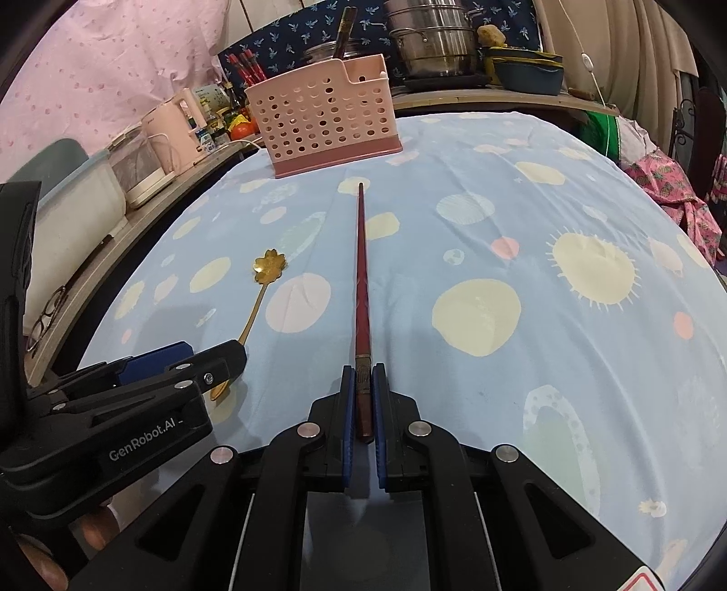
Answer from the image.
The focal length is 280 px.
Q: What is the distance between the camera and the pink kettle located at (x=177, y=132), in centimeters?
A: 56.0 centimeters
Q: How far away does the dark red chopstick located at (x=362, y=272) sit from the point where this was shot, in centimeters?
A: 17.1 centimeters
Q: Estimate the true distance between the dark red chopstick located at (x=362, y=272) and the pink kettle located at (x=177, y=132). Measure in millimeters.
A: 819 millimeters
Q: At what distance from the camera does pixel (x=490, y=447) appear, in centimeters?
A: 9.2 centimeters
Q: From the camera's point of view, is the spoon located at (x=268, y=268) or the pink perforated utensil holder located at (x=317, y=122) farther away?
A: the pink perforated utensil holder
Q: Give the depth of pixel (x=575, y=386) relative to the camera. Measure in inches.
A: 3.8 inches
